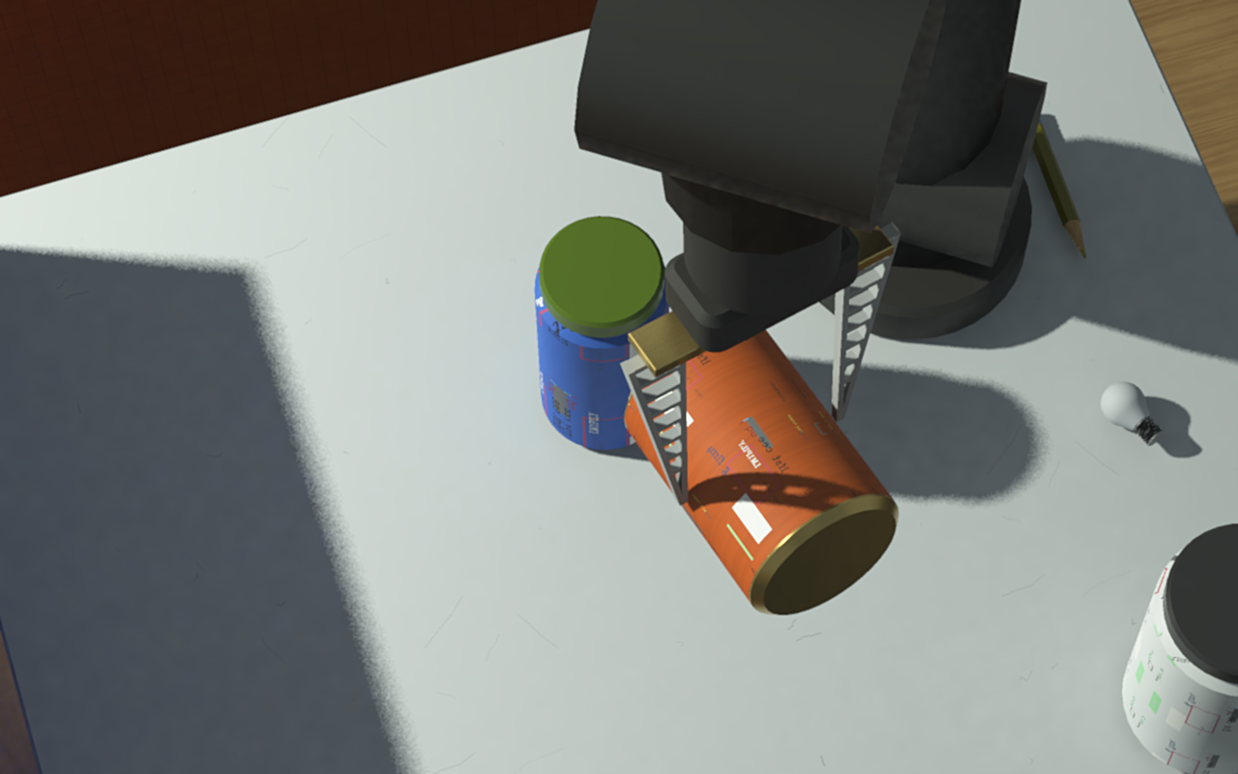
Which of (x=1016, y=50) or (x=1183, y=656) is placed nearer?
(x=1183, y=656)

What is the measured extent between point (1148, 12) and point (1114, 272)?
1090 mm

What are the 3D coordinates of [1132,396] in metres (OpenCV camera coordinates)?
(0.274, 0.005, 1.853)

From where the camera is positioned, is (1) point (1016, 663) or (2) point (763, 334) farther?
(1) point (1016, 663)

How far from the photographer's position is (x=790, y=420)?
56.94 inches

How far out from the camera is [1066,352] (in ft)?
6.201

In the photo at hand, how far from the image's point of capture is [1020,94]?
5.874 ft

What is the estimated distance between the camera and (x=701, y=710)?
1.804 meters

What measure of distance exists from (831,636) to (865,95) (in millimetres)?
682

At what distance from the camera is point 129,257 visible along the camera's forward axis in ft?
6.291

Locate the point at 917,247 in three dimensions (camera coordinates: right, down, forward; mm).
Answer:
(159, -75, 1851)

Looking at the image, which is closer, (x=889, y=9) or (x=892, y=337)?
(x=889, y=9)

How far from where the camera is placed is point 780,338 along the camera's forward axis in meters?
1.895

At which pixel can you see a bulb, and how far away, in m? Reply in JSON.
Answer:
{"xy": [1130, 411], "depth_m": 1.852}

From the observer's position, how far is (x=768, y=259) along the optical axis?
1.290m

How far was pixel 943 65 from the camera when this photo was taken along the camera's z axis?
5.440 ft

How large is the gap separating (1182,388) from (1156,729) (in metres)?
0.214

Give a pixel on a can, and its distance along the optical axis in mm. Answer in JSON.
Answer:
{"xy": [775, 480], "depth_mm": 1431}

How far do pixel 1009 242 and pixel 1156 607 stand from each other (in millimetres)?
269
